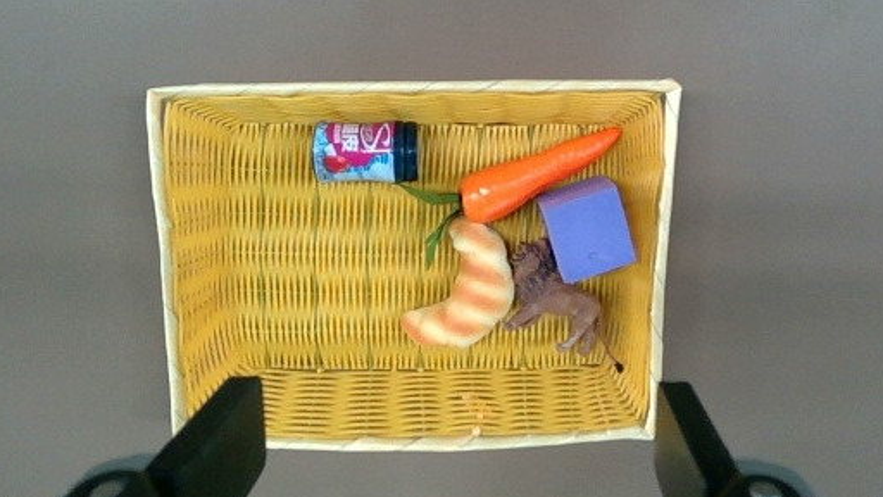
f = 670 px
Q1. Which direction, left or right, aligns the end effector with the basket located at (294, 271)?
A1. I'd say left.

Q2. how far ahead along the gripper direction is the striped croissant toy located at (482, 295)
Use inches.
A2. Approx. 14.4 inches.

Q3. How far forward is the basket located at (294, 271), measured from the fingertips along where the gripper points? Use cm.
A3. 39.5 centimetres ahead.

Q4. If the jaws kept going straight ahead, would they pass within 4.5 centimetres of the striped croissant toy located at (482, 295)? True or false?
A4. false

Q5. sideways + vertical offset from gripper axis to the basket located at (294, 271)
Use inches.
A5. It's 6.7 inches left and 3.4 inches down in the gripper's frame.

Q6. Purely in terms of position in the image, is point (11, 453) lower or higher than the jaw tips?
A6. Point (11, 453) is lower in the image.

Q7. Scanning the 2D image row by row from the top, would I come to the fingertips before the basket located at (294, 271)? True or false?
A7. False.

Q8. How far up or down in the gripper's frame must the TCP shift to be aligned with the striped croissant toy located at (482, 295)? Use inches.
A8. Shift 3.9 inches down.

